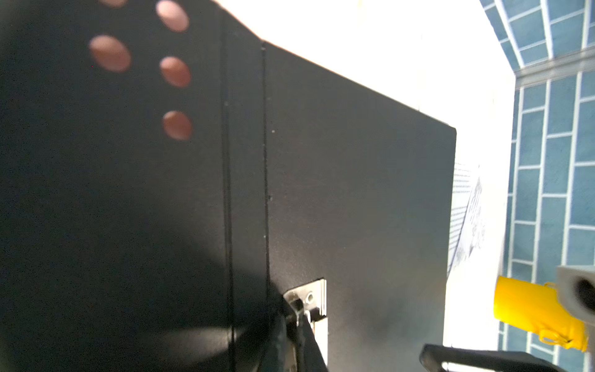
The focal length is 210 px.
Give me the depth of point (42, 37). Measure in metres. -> 0.051 meters
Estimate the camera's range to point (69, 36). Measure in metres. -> 0.053 meters
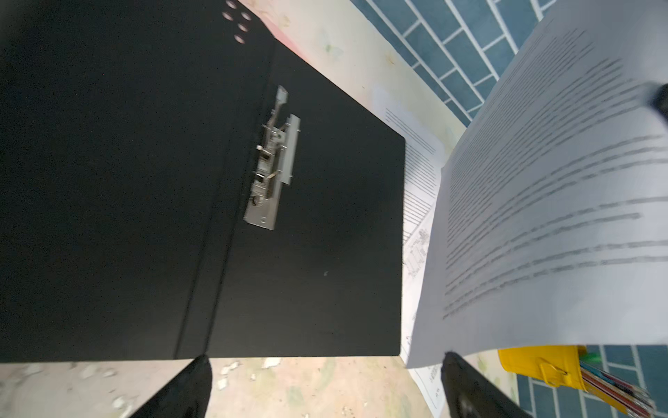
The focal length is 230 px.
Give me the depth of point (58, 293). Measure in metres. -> 0.134 meters
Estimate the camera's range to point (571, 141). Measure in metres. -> 0.122 meters
